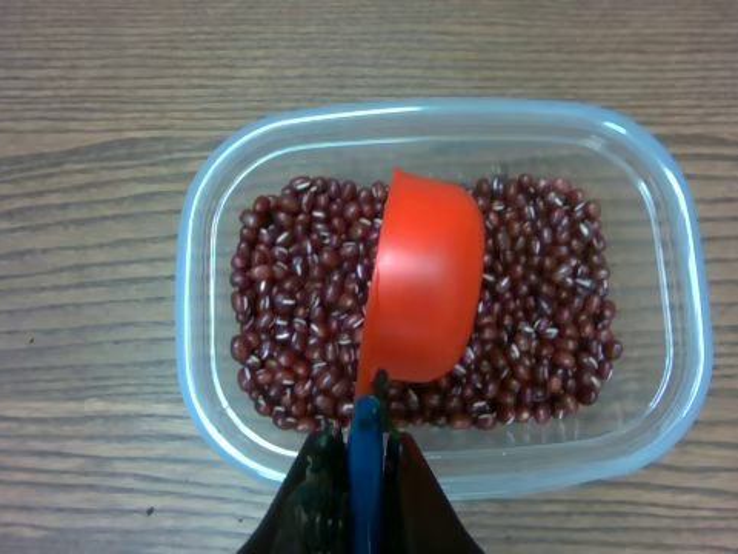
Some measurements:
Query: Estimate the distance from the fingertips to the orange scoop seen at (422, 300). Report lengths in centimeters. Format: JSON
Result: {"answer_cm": 5.2}
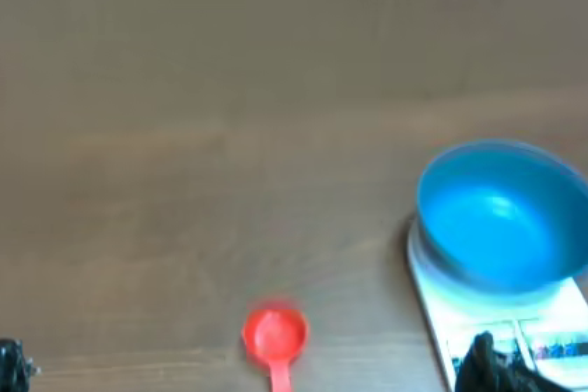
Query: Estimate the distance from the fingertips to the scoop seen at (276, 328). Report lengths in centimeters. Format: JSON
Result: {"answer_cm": 39.4}
